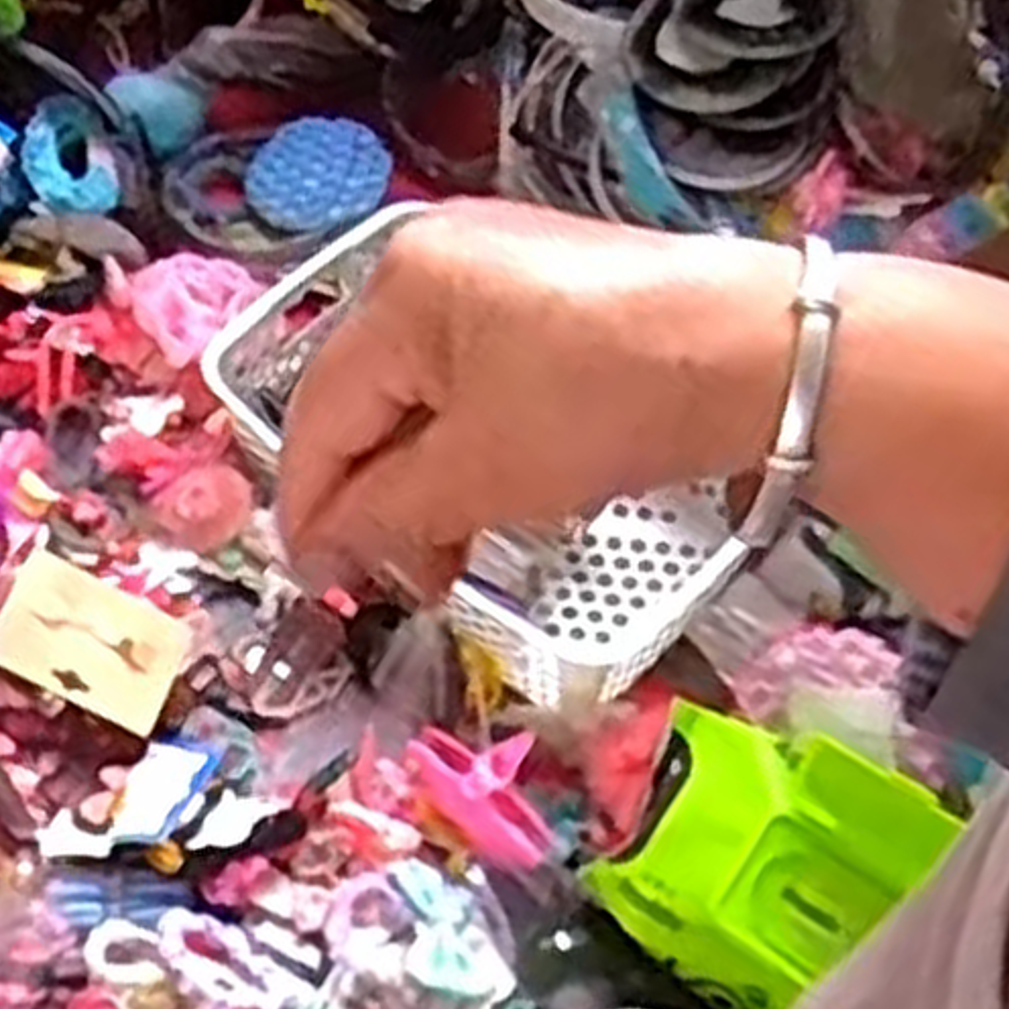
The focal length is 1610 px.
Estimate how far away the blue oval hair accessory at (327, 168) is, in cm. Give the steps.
Opposite edges: (244, 173), (392, 173)
Real span ≈ 10.0 cm
Apparent span = 392 − 244 = 148 px
Distance = focal length × real span ÷ apparent span = 1610 × 10.0 ÷ 148 = 108.8 cm
